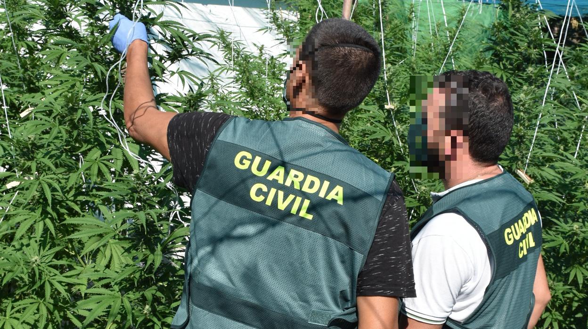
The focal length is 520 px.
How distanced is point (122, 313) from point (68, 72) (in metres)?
1.25

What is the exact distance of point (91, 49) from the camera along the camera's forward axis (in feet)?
8.04

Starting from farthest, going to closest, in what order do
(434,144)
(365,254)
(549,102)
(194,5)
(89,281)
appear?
(194,5) > (549,102) > (89,281) > (434,144) > (365,254)

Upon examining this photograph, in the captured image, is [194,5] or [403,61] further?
[194,5]

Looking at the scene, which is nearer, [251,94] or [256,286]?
[256,286]

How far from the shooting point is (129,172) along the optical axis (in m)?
2.69

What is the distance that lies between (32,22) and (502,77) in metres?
2.89

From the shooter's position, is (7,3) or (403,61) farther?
(403,61)

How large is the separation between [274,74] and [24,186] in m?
2.31

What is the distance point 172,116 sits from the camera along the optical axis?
1.66 meters

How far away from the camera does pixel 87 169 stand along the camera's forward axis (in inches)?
101

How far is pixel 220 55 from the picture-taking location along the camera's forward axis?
5.90 meters

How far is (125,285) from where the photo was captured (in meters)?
2.34

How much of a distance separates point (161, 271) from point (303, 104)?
4.23ft

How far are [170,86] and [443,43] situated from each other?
8.34 feet

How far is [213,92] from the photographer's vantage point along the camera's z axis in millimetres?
2842

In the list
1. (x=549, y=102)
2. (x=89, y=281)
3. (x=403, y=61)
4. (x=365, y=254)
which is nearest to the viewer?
(x=365, y=254)

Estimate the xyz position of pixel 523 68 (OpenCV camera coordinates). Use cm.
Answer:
(158, -66, 355)

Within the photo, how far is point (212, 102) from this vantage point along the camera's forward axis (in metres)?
2.89

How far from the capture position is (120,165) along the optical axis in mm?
2438

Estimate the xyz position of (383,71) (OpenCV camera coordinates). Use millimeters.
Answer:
(554, -575, 3189)

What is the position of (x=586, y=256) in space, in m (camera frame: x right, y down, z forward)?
(1.67, 0.53, 2.96)

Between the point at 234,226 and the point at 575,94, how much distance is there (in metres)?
2.93
